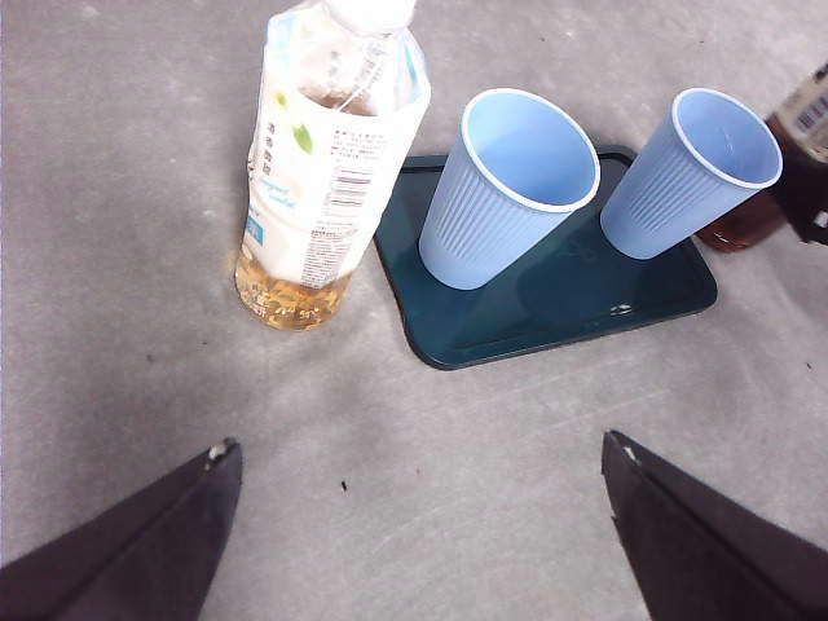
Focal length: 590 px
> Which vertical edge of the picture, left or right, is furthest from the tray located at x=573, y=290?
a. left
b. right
a
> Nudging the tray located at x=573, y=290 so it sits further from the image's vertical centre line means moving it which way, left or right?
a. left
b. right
b
